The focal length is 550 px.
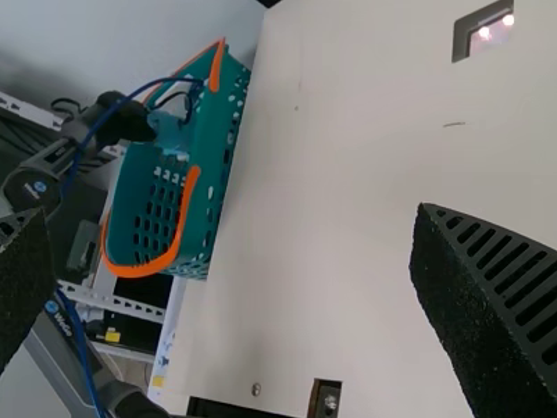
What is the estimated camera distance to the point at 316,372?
1.768ft

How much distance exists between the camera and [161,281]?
1491 millimetres

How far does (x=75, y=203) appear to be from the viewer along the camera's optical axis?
136.3 cm

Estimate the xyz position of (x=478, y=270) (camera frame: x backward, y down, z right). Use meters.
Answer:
(-0.095, 0.011, 0.035)

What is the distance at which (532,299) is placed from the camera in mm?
83

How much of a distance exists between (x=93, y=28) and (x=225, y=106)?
1.520 feet

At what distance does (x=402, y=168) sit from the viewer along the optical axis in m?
0.55

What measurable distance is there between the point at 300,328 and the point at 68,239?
92.7 centimetres

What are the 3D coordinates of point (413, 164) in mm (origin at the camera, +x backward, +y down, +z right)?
(-535, -43, 131)

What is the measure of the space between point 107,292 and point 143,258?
1.463ft

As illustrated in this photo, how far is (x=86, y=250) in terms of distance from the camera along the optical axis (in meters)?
1.33

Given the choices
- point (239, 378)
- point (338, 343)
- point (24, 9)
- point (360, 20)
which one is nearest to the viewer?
point (338, 343)

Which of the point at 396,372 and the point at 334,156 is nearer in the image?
the point at 396,372

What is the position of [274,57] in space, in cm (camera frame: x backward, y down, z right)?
(-82.2, -22.5, -0.7)

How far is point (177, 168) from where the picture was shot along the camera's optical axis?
1032 mm

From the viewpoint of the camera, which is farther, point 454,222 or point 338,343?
point 338,343

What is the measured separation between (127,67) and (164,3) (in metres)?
0.27

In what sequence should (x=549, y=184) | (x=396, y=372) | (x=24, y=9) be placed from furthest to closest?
(x=24, y=9)
(x=396, y=372)
(x=549, y=184)

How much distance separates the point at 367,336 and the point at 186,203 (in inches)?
13.87

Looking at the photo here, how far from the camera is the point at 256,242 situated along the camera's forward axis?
69.5 cm

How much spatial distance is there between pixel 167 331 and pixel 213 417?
2.208ft

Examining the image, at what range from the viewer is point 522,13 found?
499 mm

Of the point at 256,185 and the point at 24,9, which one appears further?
the point at 24,9
